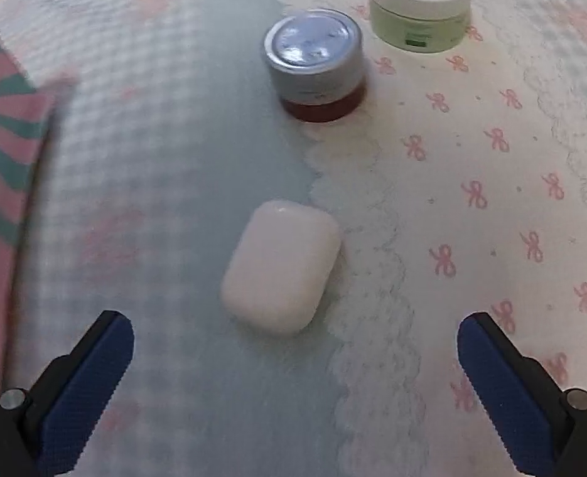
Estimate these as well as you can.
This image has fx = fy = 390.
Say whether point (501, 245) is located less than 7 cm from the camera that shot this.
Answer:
No
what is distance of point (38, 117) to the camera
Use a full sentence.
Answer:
Point (38, 117) appears at a camera distance of 22.4 cm.
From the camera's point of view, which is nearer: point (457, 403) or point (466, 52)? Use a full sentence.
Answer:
Weighing point (457, 403) against point (466, 52) for camera distance, the nearer is point (457, 403).
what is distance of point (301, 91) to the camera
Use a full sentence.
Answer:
Relative to the camera, point (301, 91) sits at a depth of 18.3 cm.
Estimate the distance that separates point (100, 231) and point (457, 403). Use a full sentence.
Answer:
The real-world distance between point (100, 231) and point (457, 403) is approximately 19.8 cm.
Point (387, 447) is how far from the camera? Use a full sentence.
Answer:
In this image, the depth of point (387, 447) is roughly 14.0 cm.
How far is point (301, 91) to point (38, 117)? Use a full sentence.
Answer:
distance from point (301, 91) to point (38, 117) is roughly 19.3 cm
